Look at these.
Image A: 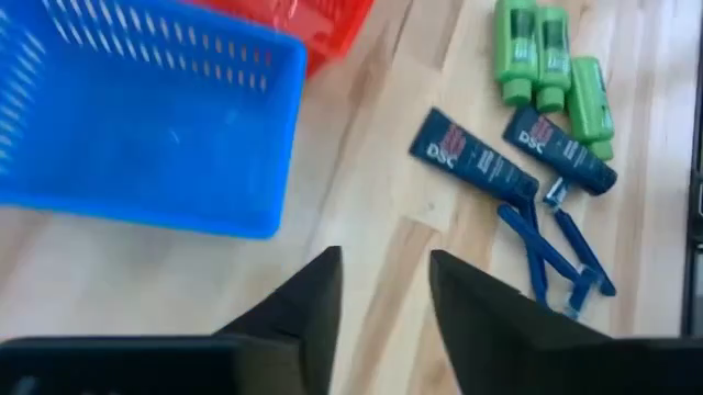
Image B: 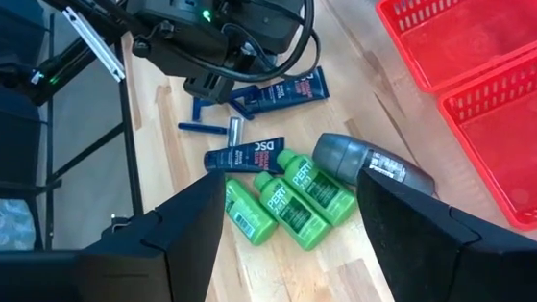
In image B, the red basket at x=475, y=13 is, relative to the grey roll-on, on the right.
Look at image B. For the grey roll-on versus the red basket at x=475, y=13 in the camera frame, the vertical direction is down.
